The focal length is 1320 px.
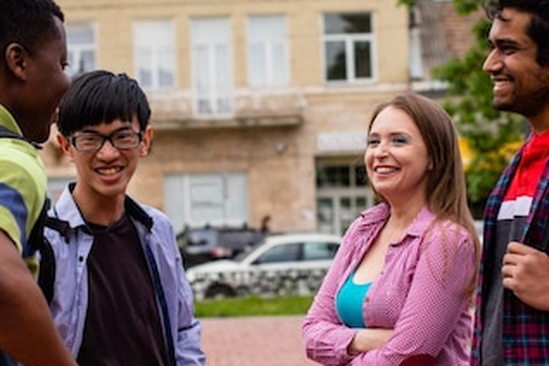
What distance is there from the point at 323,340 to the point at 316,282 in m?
20.5

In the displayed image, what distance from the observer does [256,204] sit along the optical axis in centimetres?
3415

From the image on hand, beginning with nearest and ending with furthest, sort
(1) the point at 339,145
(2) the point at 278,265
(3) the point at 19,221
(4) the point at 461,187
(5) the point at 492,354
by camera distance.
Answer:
(3) the point at 19,221, (5) the point at 492,354, (4) the point at 461,187, (2) the point at 278,265, (1) the point at 339,145

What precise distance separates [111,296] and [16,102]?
0.86 m

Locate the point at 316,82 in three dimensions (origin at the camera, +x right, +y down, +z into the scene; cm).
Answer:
(111, -264, 3454)

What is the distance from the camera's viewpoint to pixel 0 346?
2.42 meters

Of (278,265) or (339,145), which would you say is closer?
(278,265)

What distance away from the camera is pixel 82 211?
362cm

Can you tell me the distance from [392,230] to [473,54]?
2079 centimetres

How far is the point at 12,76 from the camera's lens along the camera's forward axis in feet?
9.04

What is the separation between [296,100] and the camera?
34281 mm

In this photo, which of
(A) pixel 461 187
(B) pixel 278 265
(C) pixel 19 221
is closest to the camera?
(C) pixel 19 221

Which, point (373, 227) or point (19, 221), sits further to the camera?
point (373, 227)

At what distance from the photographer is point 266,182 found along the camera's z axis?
34.3 m

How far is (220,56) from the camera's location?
3488cm

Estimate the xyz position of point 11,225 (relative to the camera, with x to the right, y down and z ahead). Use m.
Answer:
(-0.48, 0.08, 2.40)

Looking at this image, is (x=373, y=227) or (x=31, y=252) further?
(x=373, y=227)

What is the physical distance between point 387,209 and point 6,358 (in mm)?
1763

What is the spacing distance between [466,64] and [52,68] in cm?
2220

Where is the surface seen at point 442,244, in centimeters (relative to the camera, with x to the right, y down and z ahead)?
(47, 17, 371)

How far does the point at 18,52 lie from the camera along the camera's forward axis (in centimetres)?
275

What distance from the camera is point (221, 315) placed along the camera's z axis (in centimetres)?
2041

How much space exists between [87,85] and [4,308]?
1.39 meters
